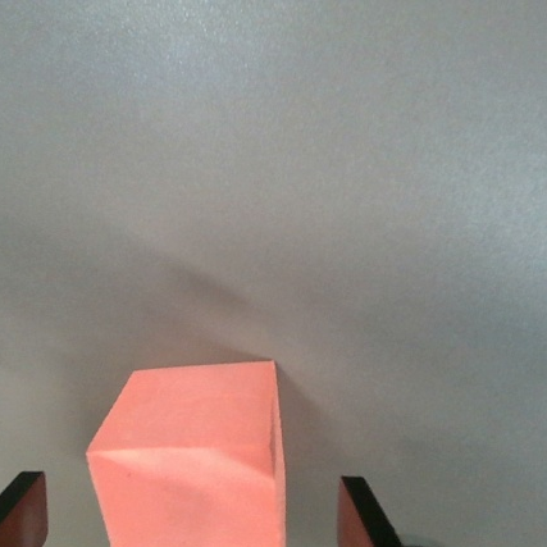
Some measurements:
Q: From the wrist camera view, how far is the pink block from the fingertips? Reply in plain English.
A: Approximately 1.6 centimeters.
